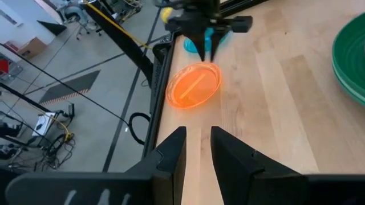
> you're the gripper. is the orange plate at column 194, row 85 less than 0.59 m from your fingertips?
yep
